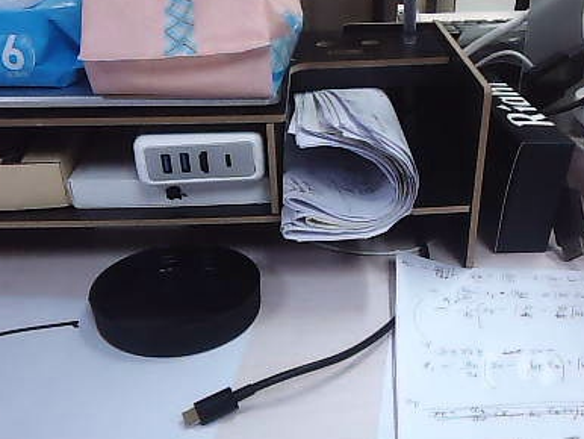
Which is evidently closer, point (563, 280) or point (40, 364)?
point (40, 364)

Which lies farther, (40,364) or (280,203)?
(280,203)

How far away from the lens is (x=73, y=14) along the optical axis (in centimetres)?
41.8

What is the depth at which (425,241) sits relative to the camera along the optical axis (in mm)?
477

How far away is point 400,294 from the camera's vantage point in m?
0.420

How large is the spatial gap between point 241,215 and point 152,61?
108 millimetres

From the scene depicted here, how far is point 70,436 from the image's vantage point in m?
0.325

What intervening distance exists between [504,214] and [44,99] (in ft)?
0.960

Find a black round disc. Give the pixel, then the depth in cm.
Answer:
(174, 298), 40.8 cm

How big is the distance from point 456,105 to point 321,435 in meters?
0.256

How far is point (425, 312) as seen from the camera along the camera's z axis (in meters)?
0.404

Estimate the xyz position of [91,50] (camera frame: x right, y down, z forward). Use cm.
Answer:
(-10.8, -9.1, 38.7)

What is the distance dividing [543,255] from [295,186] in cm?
18.3

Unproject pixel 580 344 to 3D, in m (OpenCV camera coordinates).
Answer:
(0.160, 0.069, 0.372)

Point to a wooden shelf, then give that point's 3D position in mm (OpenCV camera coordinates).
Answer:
(135, 109), at (-91, -63, 411)

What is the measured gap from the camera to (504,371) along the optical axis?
0.353 metres

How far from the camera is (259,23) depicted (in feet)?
1.285

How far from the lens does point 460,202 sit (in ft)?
1.423

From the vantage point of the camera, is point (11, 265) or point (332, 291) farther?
point (11, 265)
